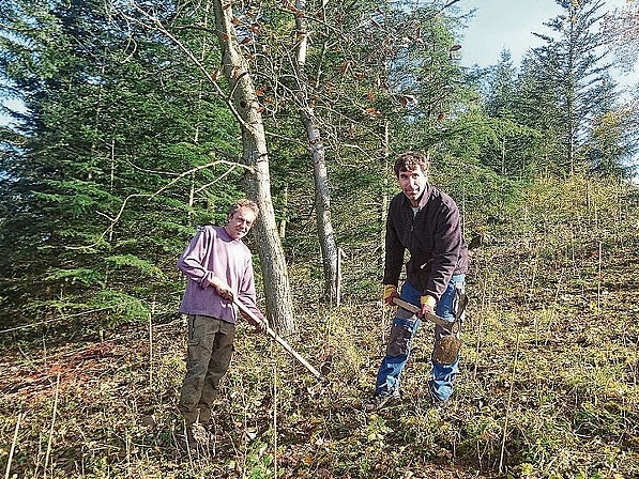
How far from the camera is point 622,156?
950 inches

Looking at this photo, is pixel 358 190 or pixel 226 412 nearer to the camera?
pixel 226 412

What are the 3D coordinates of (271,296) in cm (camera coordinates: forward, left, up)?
(603, 61, -73)

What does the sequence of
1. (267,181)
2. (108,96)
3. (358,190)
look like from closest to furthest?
(267,181) → (108,96) → (358,190)

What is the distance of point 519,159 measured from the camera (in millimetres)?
19735

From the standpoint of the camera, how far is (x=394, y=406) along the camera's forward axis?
12.8 ft

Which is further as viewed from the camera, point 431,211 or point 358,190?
point 358,190

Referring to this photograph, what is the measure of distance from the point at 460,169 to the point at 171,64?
20.6 feet

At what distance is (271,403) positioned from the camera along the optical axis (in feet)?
14.5

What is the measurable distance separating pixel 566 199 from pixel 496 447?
12545 mm

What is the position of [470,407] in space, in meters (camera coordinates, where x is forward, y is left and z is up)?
(3.79, -1.20, -1.34)

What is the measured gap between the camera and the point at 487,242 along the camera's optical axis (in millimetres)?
12509

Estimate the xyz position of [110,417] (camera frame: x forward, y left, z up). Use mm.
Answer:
(4423, 1947, -1662)

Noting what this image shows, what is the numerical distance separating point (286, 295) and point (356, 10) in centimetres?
541

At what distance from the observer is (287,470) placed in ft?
11.0

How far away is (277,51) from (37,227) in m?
5.90

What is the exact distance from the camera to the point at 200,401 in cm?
387

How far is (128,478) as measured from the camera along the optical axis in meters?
3.32

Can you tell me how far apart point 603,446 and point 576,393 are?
78 centimetres

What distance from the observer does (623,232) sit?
414 inches

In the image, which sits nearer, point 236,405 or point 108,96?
point 236,405

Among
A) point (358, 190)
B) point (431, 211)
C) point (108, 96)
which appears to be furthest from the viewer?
point (358, 190)

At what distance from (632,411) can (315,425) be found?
2458mm
